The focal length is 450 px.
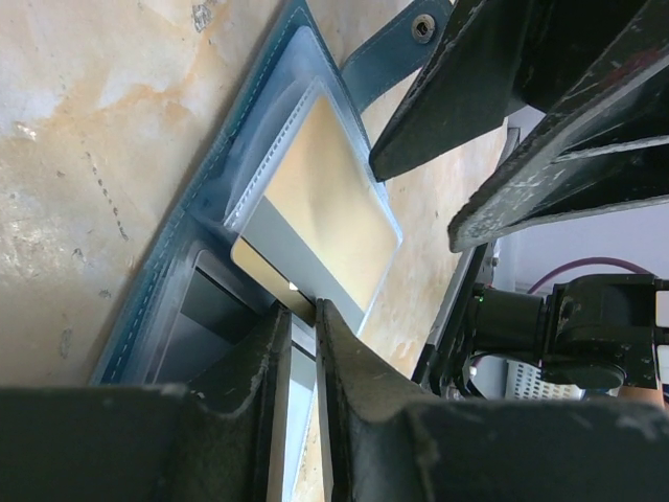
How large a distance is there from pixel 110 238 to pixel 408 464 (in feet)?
0.278

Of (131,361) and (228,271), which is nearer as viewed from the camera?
(131,361)

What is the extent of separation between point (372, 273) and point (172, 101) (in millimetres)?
111

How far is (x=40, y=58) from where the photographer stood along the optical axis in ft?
0.262

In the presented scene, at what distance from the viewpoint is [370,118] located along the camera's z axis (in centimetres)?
21.1

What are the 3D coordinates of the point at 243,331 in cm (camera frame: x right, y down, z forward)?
(-2.7, 2.3, 13.1)

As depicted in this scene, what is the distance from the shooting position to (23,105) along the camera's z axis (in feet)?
0.257

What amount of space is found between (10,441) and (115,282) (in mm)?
77

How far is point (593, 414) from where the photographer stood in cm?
3.4

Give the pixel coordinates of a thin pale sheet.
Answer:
(297, 406)

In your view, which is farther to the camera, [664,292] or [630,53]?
[664,292]

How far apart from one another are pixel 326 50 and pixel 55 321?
0.127 meters

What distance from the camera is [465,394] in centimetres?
42.8

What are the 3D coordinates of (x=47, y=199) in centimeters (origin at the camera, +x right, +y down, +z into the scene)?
(-5.6, -1.0, 8.4)

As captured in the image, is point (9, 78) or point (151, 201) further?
point (151, 201)

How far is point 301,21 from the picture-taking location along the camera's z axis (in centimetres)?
14.7

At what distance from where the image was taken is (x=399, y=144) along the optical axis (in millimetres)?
156

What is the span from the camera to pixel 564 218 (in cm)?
14.4
